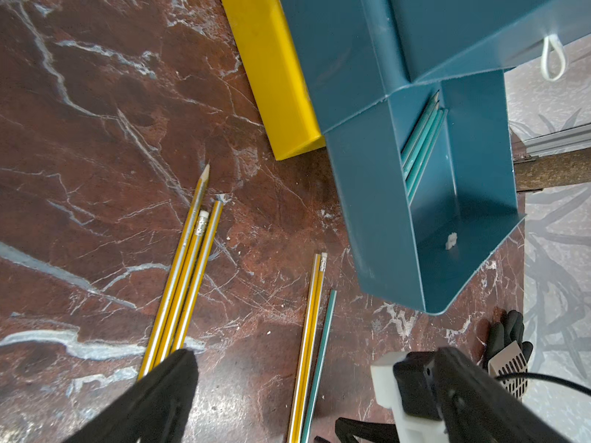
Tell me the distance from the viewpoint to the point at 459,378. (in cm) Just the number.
7.5
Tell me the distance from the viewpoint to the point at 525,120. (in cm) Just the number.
59.7
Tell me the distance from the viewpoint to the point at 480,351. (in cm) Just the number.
44.2
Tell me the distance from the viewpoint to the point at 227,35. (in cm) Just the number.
23.3
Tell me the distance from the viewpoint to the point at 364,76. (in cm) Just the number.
13.1
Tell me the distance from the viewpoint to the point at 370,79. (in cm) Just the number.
12.9
